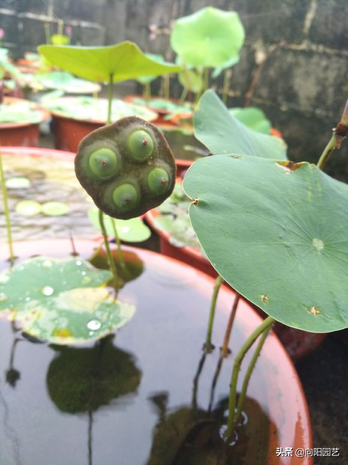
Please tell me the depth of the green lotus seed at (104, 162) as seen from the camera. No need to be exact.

roughly 0.26 metres

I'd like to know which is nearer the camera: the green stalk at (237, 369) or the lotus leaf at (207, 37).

the green stalk

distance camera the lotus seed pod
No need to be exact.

roughly 0.27 metres

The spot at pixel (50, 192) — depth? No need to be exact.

roughly 0.65 metres

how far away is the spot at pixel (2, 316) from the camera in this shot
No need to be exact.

roughly 0.34 metres

